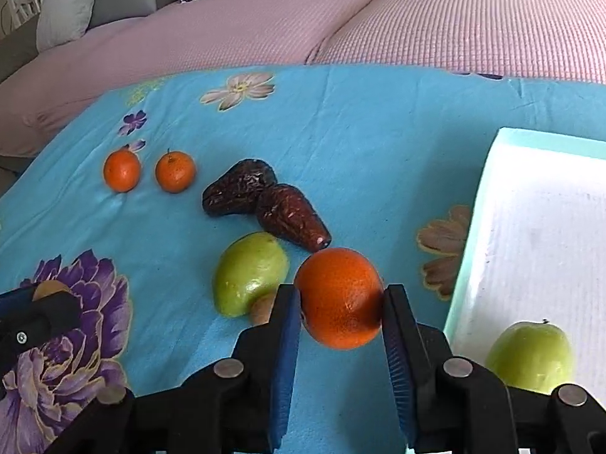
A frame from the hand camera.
> For this photo, is the green fruit at (253, 265) or the large orange at (340, 285) closer to the camera?
The large orange
> The green fruit at (253, 265), length end to end?
About 4.7 cm
> How long would a straight line from the green fruit at (253, 265) to the large orange at (340, 285) be?
About 9.3 cm
